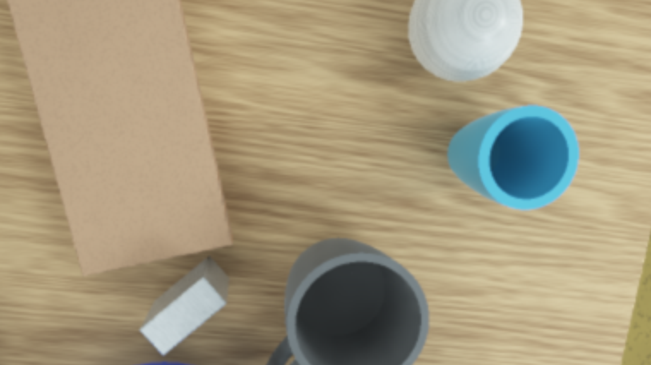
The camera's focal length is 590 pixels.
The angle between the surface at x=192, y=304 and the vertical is 89 degrees.
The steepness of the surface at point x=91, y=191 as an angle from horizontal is 0 degrees.
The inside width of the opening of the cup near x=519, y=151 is 4.0 centimetres.
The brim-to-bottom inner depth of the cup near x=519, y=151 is 6.2 centimetres.
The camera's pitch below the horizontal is 81 degrees.
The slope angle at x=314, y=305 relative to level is 0 degrees.
